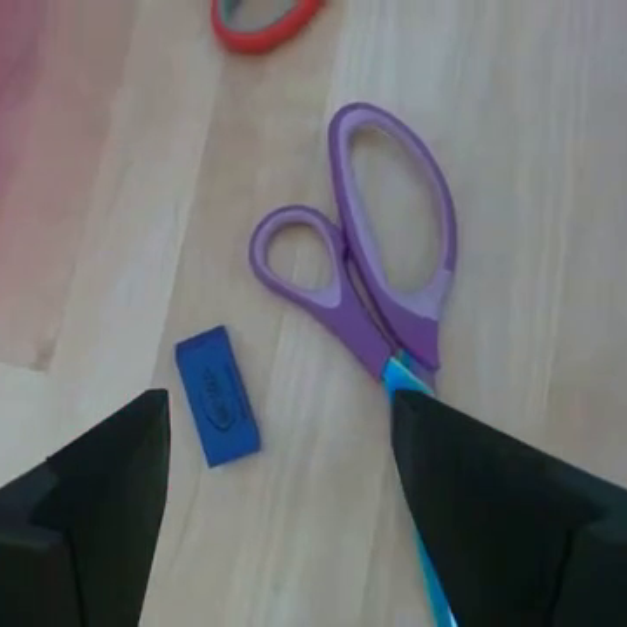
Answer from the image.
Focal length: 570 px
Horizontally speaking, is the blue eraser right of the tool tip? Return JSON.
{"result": false}
